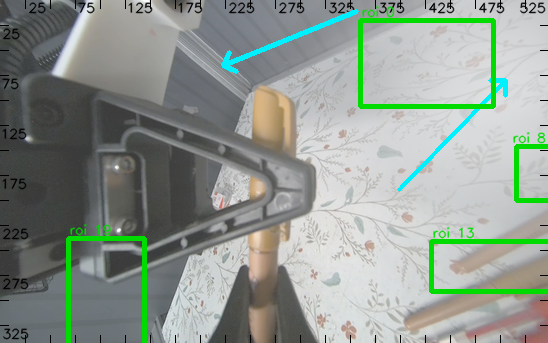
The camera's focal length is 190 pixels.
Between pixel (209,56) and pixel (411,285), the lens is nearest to pixel (411,285).
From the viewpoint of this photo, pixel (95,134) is 7 cm away.
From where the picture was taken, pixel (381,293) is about 21 cm away.
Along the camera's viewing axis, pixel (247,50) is 57 cm out.
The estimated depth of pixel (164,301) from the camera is 55 cm.
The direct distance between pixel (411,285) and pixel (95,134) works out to 28 cm.
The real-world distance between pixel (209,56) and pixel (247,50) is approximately 13 cm.
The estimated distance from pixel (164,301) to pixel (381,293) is 58 cm.
